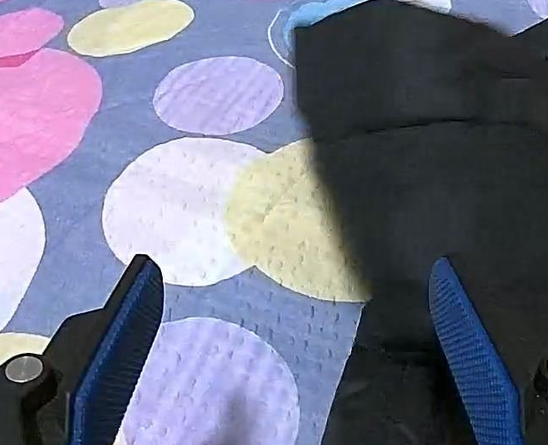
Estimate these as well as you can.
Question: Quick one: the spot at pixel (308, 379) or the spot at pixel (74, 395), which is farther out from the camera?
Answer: spot at pixel (308, 379)

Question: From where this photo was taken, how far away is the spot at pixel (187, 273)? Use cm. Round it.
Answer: 22

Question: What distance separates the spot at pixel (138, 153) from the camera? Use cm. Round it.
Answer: 27

